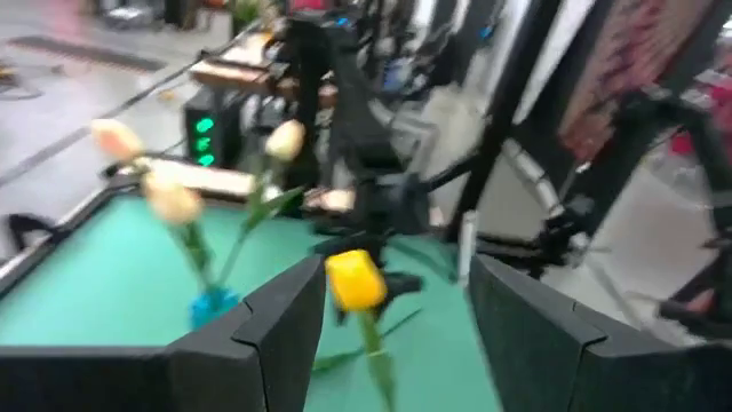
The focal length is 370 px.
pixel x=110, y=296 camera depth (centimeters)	56.3
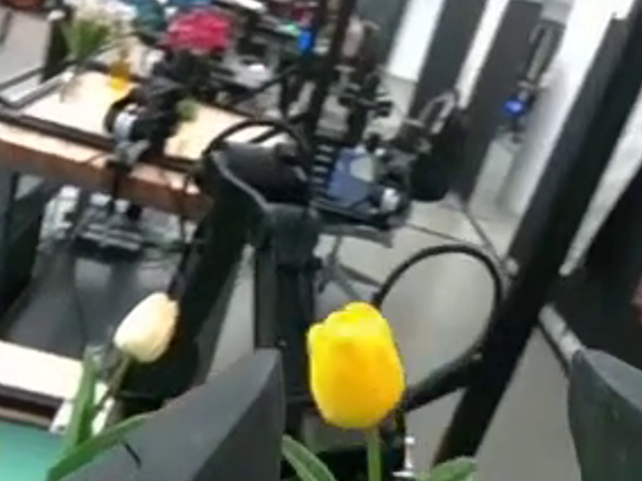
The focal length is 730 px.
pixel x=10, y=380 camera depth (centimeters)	88.4
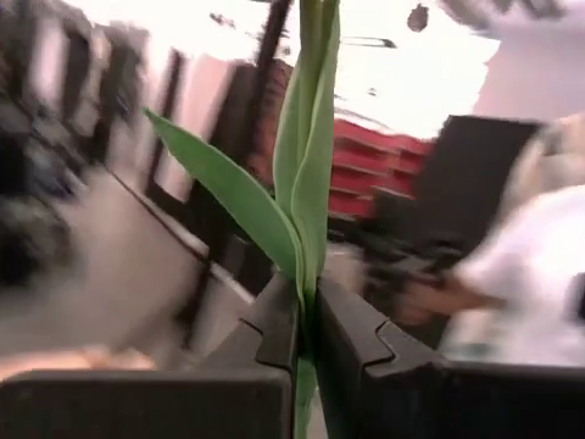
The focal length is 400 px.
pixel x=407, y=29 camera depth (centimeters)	391.4
